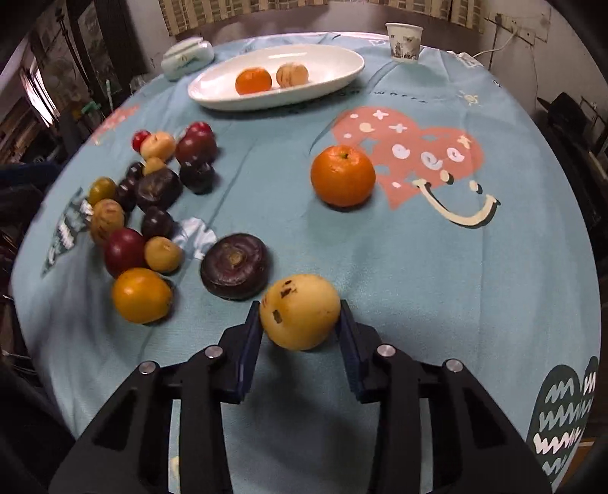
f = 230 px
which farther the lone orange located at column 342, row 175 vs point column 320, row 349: The lone orange located at column 342, row 175.
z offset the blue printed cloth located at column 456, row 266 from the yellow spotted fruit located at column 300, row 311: 3.5 cm.
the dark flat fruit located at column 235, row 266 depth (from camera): 12.8 cm.
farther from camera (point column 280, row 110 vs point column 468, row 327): Point column 280, row 110.
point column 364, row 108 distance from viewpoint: 21.8 cm.
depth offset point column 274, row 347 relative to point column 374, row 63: -17.4 cm.
